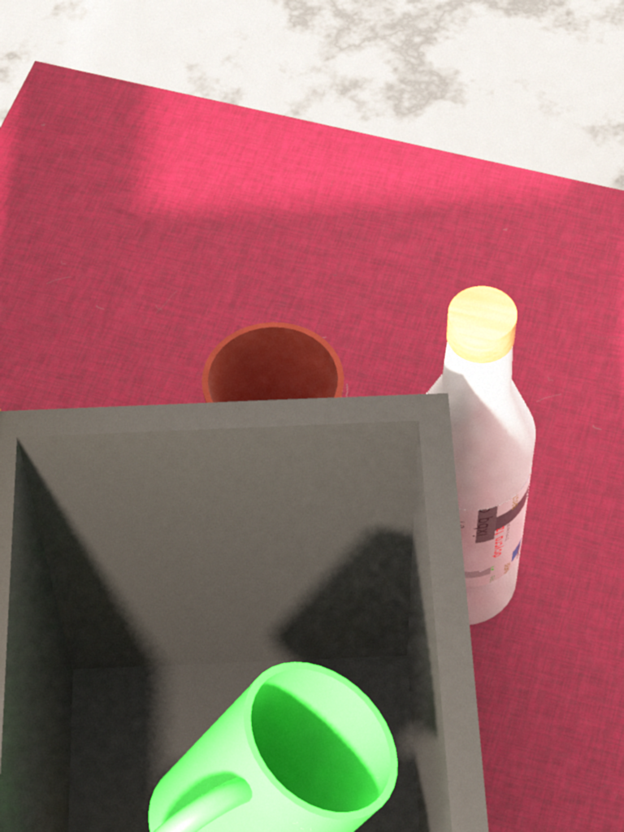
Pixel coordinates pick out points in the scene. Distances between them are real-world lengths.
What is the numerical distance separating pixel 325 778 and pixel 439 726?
0.050 meters

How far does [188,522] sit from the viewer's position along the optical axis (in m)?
0.952

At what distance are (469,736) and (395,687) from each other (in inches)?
10.00

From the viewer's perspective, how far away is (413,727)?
103.8 centimetres

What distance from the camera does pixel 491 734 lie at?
3.433ft

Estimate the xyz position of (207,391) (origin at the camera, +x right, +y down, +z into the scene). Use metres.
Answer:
(-0.052, -0.012, 1.029)

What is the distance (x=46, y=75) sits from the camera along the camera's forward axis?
1.306 metres

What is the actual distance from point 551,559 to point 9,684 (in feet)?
1.207

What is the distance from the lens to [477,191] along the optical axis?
1.247 meters

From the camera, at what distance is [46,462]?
905 mm

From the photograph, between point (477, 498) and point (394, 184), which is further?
point (394, 184)

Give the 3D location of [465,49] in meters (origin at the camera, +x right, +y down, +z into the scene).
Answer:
(0.172, -0.409, 2.311)

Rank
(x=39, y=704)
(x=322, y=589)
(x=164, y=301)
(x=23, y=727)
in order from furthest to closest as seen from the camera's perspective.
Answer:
(x=164, y=301)
(x=322, y=589)
(x=39, y=704)
(x=23, y=727)

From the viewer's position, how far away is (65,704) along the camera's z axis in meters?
1.027

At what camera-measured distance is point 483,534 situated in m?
1.006

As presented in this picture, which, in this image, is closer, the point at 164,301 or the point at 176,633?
the point at 176,633

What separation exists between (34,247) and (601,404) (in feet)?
1.138
